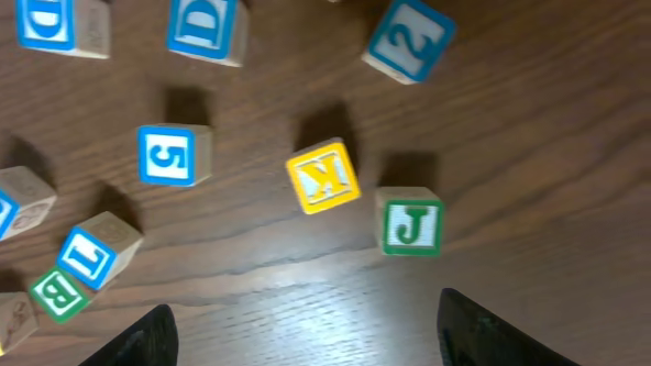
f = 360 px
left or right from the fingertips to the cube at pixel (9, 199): left
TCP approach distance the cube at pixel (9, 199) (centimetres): 11.0
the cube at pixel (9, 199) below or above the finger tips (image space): above
